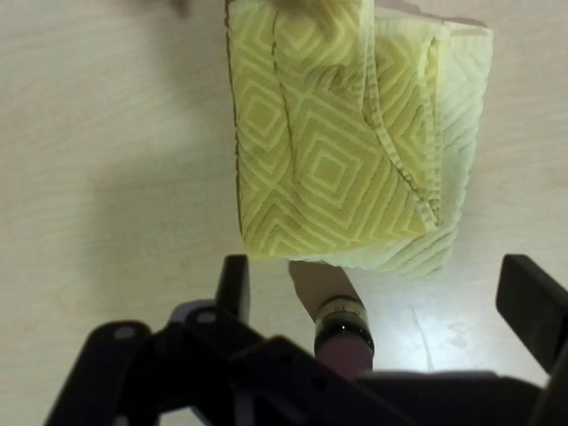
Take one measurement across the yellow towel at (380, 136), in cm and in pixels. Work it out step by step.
Physical span ≈ 19.0 cm
Endpoints: (236, 120), (474, 147)
Span in the image = √((474 − 236)² + (147 − 120)²) = 240 px
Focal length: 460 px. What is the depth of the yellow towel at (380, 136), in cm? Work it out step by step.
Distance = focal length × physical span ÷ span in the image = 460 × 19.0 ÷ 240 = 36.4 cm
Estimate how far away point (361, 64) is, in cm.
34.6
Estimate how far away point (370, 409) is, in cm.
7.6
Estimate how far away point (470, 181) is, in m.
0.393
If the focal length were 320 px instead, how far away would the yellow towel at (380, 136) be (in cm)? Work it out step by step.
Distance = focal length × physical span ÷ span in the image = 320 × 19.0 ÷ 240 = 25.3 cm
